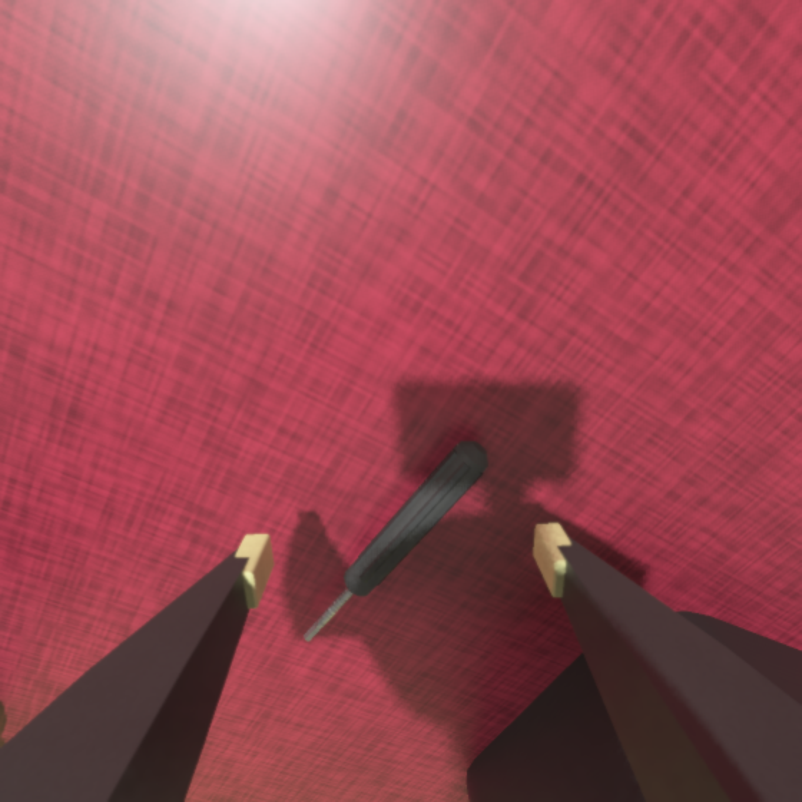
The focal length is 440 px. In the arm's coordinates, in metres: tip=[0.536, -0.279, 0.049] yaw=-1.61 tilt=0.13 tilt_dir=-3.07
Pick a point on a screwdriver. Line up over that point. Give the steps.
Screwdriver: at (410, 524)
Going straight down, the gripper lands at: (399, 472)
Error right in the picture ≈ 0.004 m
Error up in the picture ≈ -0.013 m
Picture right, in the arm's axes = (cos(yaw), sin(yaw)) = (cos(-1.61), sin(-1.61)) = (-0.039, -0.999)
Picture up, in the arm's axes = (-sin(yaw), cos(yaw)) = (0.999, -0.039)
Move = error right · picture right + error up · picture up = 0.004 · (-0.039, -0.999) + (-0.013) · (0.999, -0.039) = (-0.013, -0.003) m
Goal = tip + move = (0.536, -0.279) + (-0.013, -0.003) = (0.523, -0.282) m
Length of the move = √((-0.013)² + (-0.003)²) = 0.013 m
Lined up already (within 0.02 m)? 0.013 < 0.02, so yes
